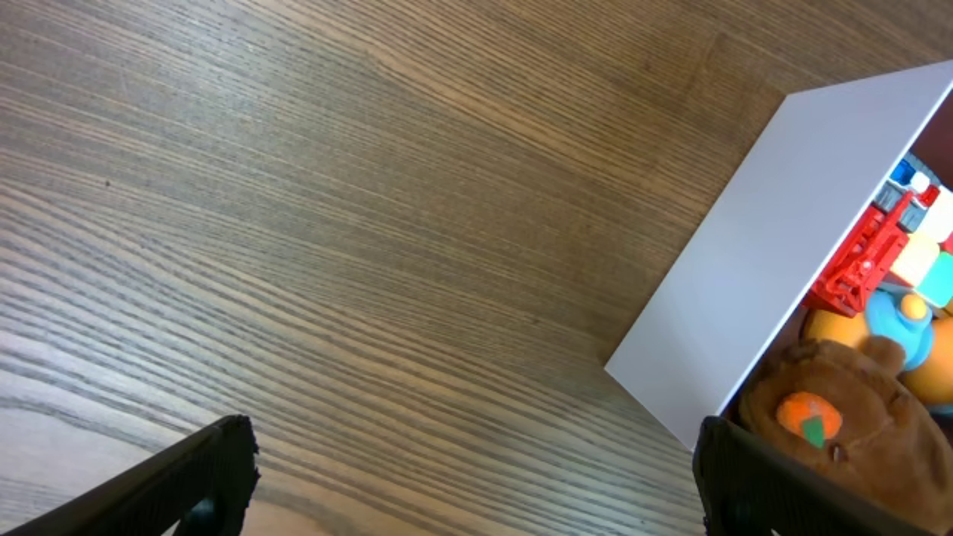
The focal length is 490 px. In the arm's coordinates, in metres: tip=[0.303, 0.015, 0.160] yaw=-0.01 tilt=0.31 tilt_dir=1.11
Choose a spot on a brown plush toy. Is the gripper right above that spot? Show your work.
Brown plush toy: pixel (828, 407)
Spot straight below the gripper: (431, 276)
Offset right in the image ≈ 0.171 m
Offset up in the image ≈ -0.045 m
Image right, in the arm's axes = (cos(yaw), sin(yaw)) = (cos(-0.01), sin(-0.01)) = (1.000, -0.010)
Image up, in the arm's axes = (-sin(yaw), cos(yaw)) = (0.010, 1.000)
Move = offset right × image right + offset up × image up = 0.171 × (1.000, -0.010) + (-0.045) × (0.010, 1.000) = (0.171, -0.047) m
New position = tip + move = (0.303, 0.015) + (0.171, -0.047) = (0.474, -0.032) m
Distance to move = √(0.171² + (-0.047)²) = 0.177 m
Lined up (within 0.02 m)? 0.177 ≥ 0.02, so no
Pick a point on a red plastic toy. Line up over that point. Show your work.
Red plastic toy: pixel (868, 252)
Spot straight below the gripper: (431, 276)
Offset right in the image ≈ 0.197 m
Offset up in the image ≈ 0.022 m
Image right, in the arm's axes = (cos(yaw), sin(yaw)) = (cos(-0.01), sin(-0.01)) = (1.000, -0.010)
Image up, in the arm's axes = (-sin(yaw), cos(yaw)) = (0.010, 1.000)
Move = offset right × image right + offset up × image up = 0.197 × (1.000, -0.010) + 0.022 × (0.010, 1.000) = (0.197, 0.020) m
New position = tip + move = (0.303, 0.015) + (0.197, 0.020) = (0.500, 0.035) m
Distance to move = √(0.197² + 0.020²) = 0.198 m
Lined up before moving (within 0.02 m)? 0.198 ≥ 0.02, so no
